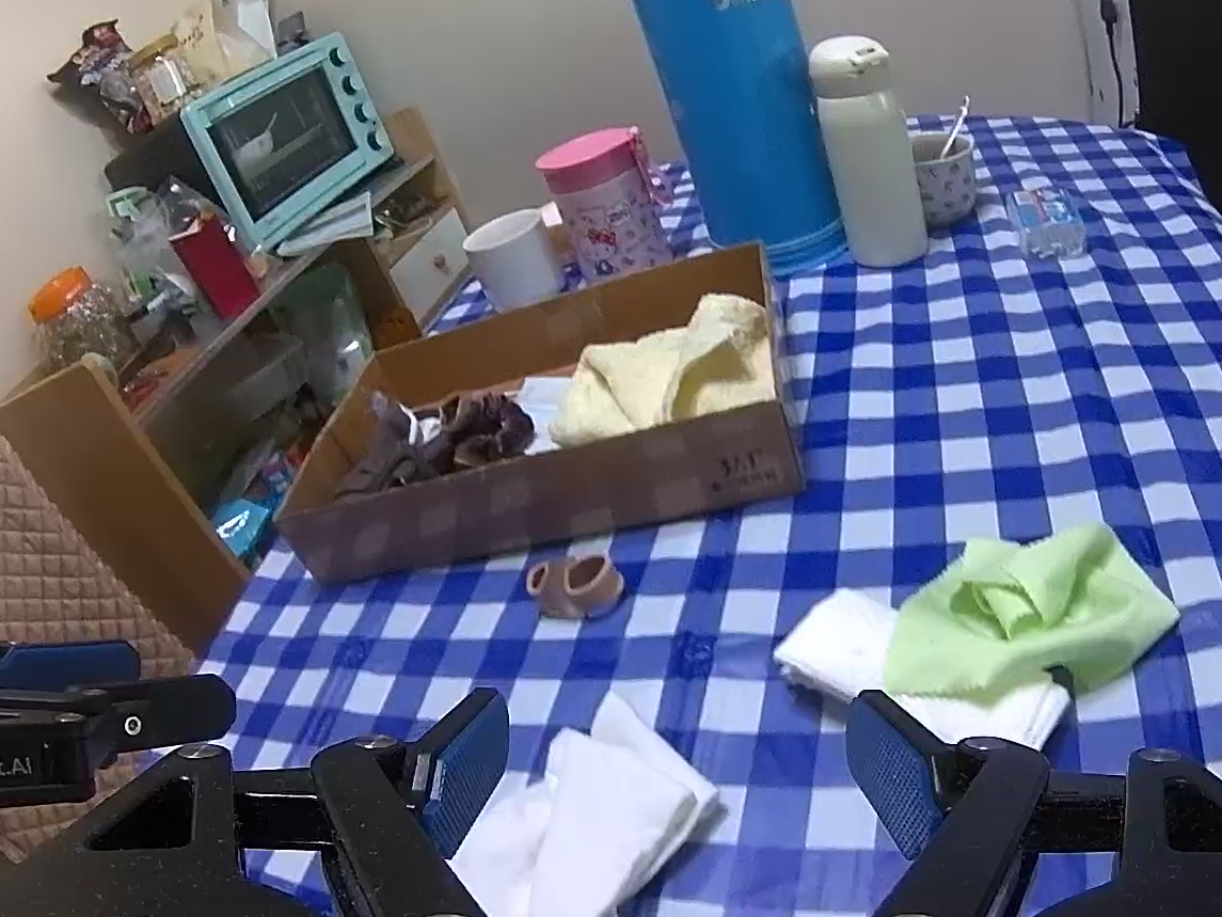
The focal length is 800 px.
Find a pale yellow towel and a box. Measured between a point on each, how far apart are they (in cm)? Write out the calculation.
Pale yellow towel: pixel (712, 364), depth ~ 46.0 cm
Box: pixel (735, 456), depth ~ 42.9 cm
Offset across the image ~ 5.7 cm
Depth offset = 46.0 - 42.9 = 3.1 cm
Distance = sqrt(offset across the image**2 + depth offset**2) = sqrt(5.7**2 + 3.1**2) = 6.5 cm
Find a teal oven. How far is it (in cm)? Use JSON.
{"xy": [291, 133], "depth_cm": 118.2}
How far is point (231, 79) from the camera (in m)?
1.023
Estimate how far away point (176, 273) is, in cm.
103.1
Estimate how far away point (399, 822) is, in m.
0.075
